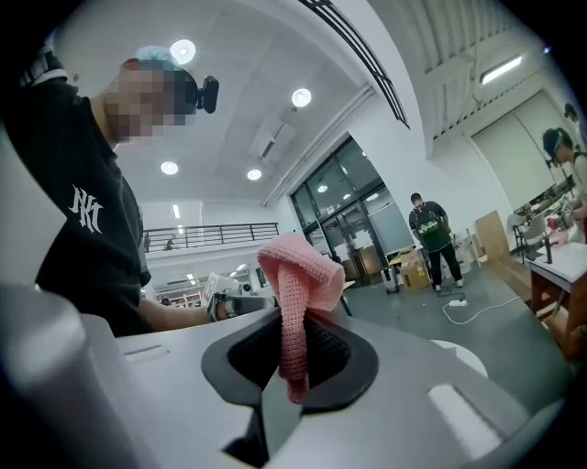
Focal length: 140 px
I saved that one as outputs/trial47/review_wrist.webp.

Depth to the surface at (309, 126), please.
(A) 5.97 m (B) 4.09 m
B
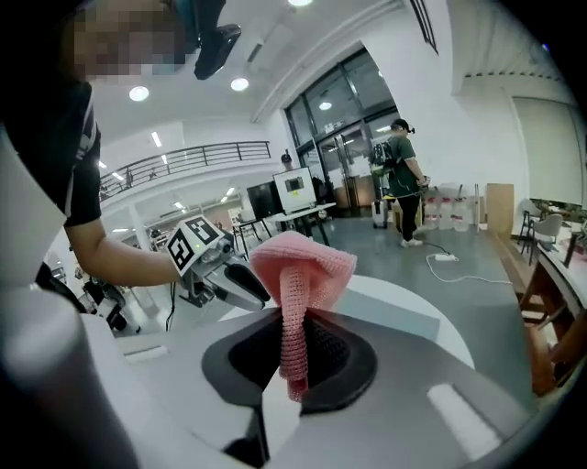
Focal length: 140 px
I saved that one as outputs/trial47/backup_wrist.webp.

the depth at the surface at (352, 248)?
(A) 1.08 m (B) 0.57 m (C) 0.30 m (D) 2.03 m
D
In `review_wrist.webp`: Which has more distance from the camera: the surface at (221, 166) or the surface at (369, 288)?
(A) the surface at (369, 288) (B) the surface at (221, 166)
B
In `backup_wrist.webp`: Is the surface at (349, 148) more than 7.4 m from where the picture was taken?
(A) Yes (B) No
B
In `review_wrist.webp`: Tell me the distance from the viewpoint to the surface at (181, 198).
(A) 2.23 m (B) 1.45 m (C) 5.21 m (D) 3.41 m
C
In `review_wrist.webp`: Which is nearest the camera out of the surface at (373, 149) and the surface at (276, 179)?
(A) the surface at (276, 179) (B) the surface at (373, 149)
B
